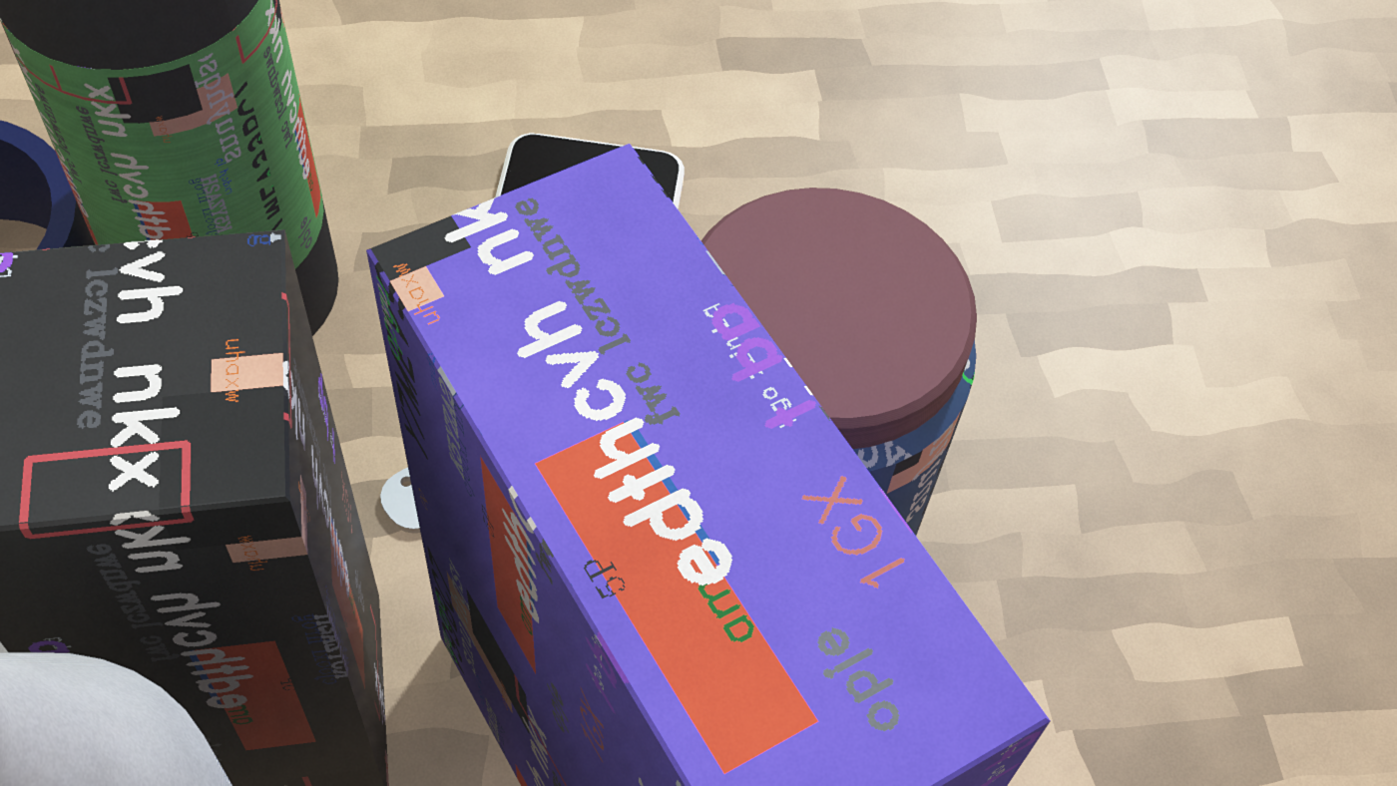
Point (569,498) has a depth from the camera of 30.8 centimeters.
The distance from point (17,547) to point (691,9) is 41.9 centimeters.
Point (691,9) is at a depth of 66.7 centimeters.
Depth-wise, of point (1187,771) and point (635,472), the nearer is point (635,472).
